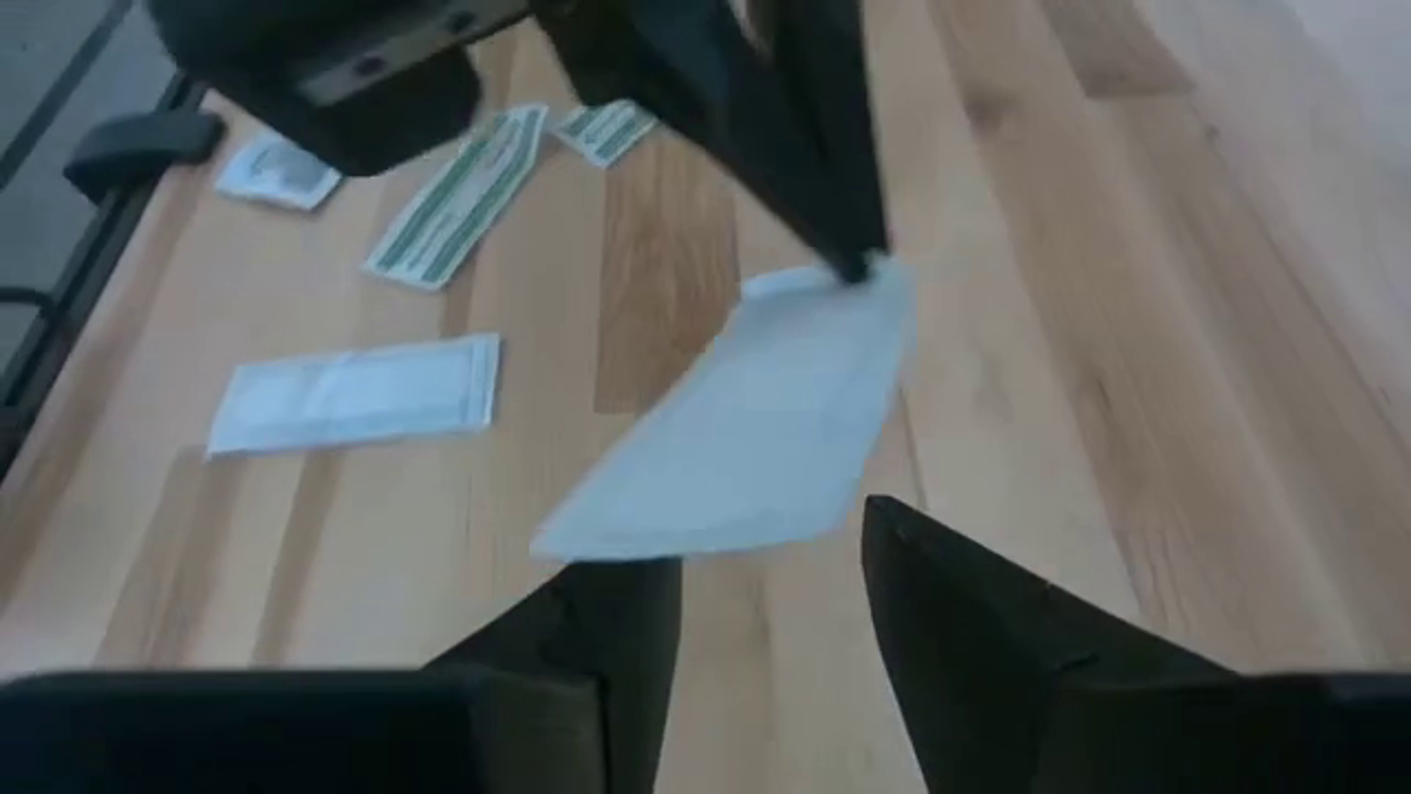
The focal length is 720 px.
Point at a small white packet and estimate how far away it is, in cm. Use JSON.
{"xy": [408, 389], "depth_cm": 22.3}
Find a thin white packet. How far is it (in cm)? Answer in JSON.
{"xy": [746, 462], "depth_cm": 10.3}
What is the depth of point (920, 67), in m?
0.280
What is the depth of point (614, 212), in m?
0.255
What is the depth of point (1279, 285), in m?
0.210
